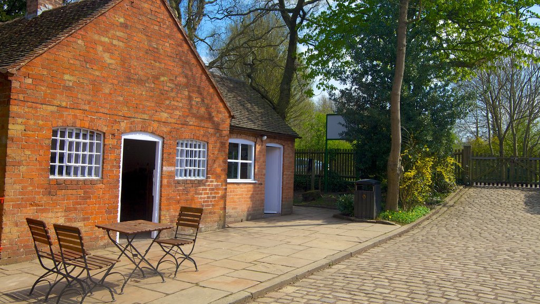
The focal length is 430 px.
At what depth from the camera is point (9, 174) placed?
7594 millimetres

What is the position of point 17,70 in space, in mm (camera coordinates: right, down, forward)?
(-4495, -1442, 7656)

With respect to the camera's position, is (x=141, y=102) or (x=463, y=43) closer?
(x=141, y=102)

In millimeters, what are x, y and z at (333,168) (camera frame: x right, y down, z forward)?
(3366, 859, 22953)

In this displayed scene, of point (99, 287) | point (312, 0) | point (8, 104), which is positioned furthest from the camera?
point (312, 0)

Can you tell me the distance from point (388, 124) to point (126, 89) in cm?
1047

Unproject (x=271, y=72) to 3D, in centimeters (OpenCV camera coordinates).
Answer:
(8, -507, 2727)

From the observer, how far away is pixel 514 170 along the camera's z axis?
22094mm

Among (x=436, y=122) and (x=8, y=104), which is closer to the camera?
(x=8, y=104)

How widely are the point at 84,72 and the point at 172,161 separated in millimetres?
3055

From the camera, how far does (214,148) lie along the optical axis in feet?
40.2

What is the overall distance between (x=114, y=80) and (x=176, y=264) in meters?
4.46

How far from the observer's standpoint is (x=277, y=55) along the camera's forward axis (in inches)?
1079

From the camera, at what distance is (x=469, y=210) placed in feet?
51.7

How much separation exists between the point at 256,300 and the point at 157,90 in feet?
20.1

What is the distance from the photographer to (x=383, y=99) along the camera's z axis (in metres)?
16.7

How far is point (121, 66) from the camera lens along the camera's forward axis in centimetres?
960

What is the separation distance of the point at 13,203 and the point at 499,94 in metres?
32.9

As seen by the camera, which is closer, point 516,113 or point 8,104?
point 8,104

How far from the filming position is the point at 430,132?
16219mm

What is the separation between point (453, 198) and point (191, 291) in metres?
15.3

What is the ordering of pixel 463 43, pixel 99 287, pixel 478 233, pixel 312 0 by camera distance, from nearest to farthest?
1. pixel 99 287
2. pixel 478 233
3. pixel 463 43
4. pixel 312 0

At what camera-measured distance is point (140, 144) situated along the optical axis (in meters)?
14.2
